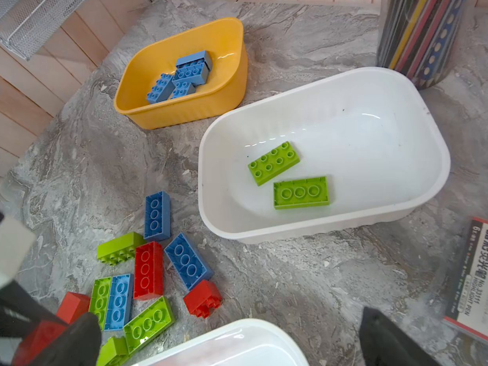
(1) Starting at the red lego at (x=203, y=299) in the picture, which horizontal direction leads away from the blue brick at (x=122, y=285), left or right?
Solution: right
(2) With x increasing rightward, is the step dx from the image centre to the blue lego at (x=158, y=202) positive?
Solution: no
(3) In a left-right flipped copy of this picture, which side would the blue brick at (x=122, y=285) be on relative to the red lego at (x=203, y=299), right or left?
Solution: right
